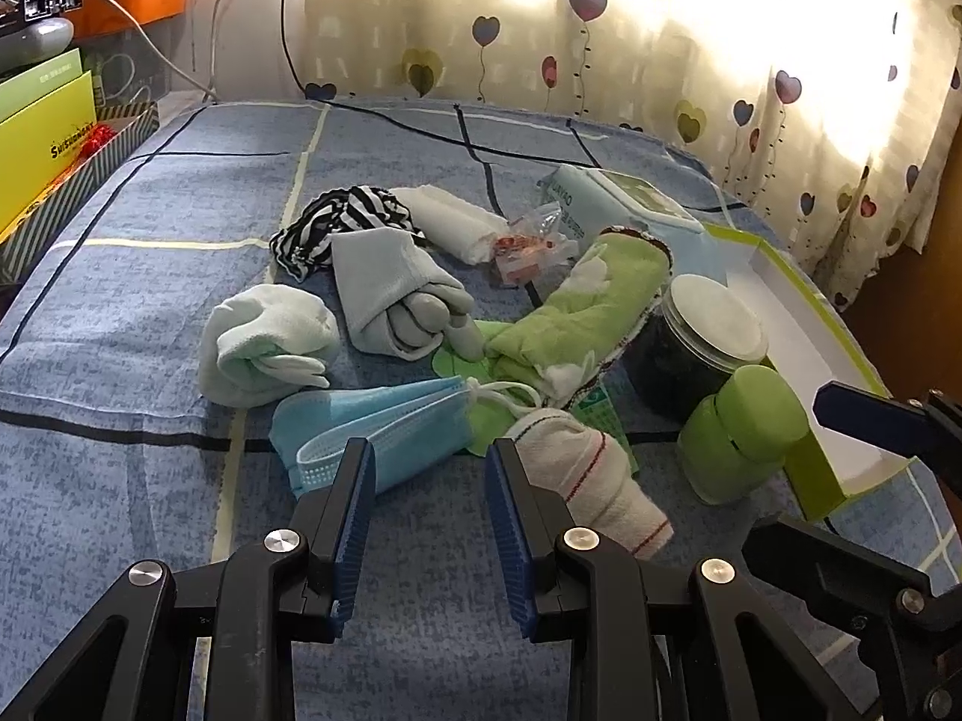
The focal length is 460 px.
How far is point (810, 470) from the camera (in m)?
0.192
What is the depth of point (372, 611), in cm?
14.8
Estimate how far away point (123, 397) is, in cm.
19.3
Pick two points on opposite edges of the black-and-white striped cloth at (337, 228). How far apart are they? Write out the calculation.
True size ≈ 8.8 cm
Edges: (270, 249), (408, 208)
Apparent size = √((408 − 270)² + (249 − 208)²) = 144 px
